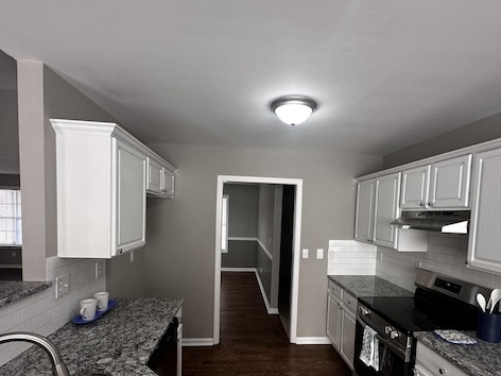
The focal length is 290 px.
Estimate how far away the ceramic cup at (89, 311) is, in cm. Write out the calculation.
Edges: (88, 298), (88, 321)
True size: about 15.4 cm
Size in pixels = 321 - 298 = 23 px
Depth = focal length * true size / size in pixels = 290 * 15.4 / 23 = 194.2 cm
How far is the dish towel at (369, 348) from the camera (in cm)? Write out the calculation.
Edges: (368, 326), (369, 366)
True size: about 34.3 cm
Size in pixels = sqrt((369 - 368)^2 + (366 - 326)^2) = 40 px
Depth = focal length * true size / size in pixels = 290 * 34.3 / 40 = 248.7 cm
